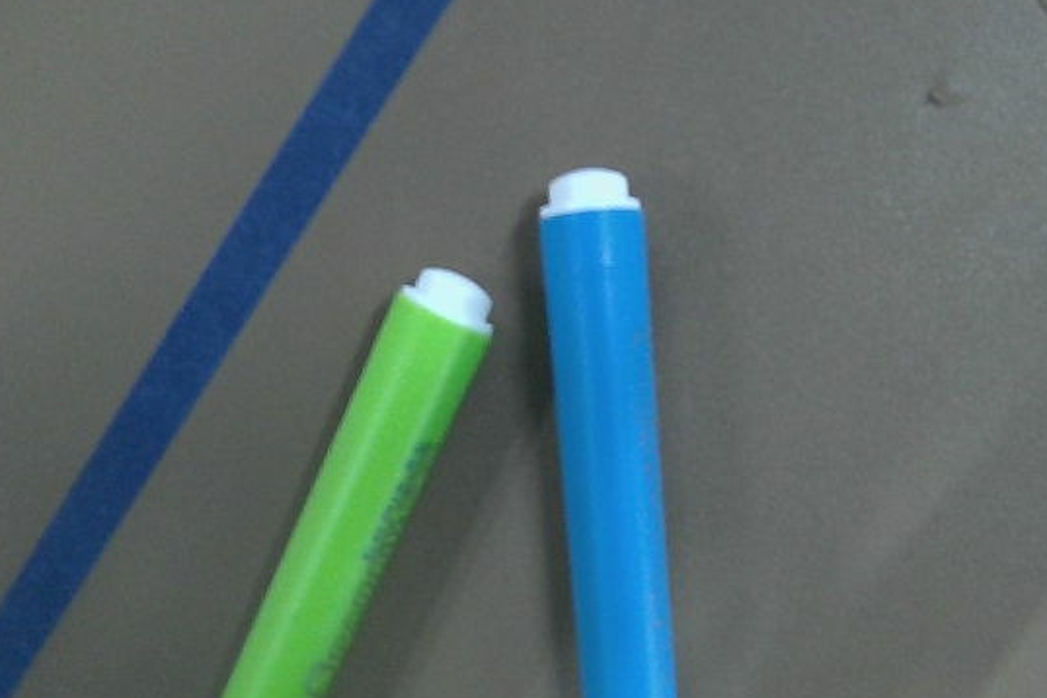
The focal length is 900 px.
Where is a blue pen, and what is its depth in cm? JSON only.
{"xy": [593, 248], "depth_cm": 13.1}
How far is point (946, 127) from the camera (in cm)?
14.2
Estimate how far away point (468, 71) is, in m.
0.14
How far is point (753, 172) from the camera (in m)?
0.14
